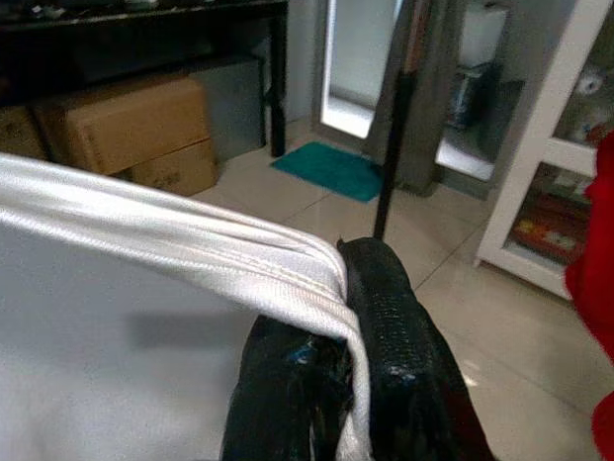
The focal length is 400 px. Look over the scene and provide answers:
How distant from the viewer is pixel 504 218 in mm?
1069

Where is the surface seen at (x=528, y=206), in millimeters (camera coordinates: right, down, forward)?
(602, -66, 1076)

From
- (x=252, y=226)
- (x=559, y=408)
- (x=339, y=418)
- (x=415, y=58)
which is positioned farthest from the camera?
(x=559, y=408)

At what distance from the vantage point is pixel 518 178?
1006 mm

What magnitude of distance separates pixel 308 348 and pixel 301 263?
0.020 metres

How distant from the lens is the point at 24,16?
973 mm

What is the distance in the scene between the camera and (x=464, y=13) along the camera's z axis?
113.1cm

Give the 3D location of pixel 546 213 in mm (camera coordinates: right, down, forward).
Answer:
(640, -46, 1060)

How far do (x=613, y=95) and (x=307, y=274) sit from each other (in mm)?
1119

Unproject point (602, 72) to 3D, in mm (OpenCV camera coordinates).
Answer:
(664, -354, 889)

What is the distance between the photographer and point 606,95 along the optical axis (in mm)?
907

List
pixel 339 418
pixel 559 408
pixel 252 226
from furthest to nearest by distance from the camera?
pixel 559 408 > pixel 252 226 > pixel 339 418

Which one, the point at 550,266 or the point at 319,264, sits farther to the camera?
the point at 550,266

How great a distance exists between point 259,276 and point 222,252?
11mm

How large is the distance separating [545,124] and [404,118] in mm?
550

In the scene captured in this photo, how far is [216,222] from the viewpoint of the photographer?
87 mm

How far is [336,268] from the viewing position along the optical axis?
0.258 ft

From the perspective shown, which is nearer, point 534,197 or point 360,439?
point 360,439

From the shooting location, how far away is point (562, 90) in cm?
89.2

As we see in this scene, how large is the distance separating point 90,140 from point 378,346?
1317 millimetres

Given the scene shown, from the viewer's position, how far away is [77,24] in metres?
1.010

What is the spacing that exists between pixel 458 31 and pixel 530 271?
2.352ft
